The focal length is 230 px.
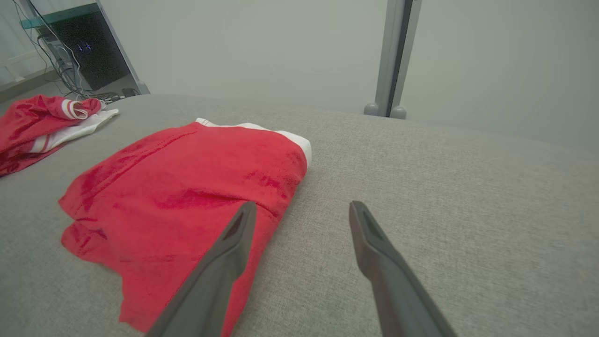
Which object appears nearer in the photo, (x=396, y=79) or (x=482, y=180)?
(x=482, y=180)

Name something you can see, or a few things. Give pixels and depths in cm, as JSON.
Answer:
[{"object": "folded garment", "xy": [187, 187], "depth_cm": 16.5}]

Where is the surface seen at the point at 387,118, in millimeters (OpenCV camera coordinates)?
(133, -103, 342)

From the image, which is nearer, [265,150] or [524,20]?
[265,150]

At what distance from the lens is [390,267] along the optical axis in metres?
0.074

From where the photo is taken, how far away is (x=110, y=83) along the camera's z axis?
1883 millimetres

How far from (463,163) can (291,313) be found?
22.8 centimetres

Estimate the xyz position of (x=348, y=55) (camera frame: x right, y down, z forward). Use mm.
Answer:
(127, -336, 582)

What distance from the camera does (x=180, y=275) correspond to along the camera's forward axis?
13.3 cm

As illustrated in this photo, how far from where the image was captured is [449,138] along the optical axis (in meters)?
0.287

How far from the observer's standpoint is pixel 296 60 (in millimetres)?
645

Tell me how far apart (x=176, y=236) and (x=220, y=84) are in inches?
31.83

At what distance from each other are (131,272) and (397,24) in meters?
0.638

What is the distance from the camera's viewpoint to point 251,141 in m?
0.196

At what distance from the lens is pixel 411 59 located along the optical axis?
0.527m

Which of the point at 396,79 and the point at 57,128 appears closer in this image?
the point at 57,128

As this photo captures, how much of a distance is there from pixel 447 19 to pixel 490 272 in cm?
52.9

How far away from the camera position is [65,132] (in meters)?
0.350
